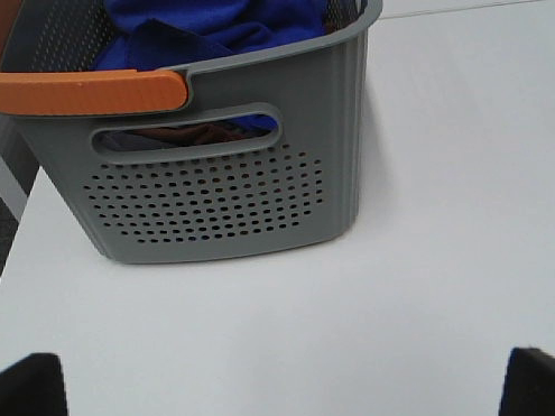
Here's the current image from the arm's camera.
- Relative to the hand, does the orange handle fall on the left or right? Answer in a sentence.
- It's left for the orange handle.
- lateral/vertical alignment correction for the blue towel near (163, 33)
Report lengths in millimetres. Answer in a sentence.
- Move 94 mm left and 73 mm up.
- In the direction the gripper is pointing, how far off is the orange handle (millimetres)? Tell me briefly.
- 223 mm forward.
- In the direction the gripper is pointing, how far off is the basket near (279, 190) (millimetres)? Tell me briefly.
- 289 mm or so.
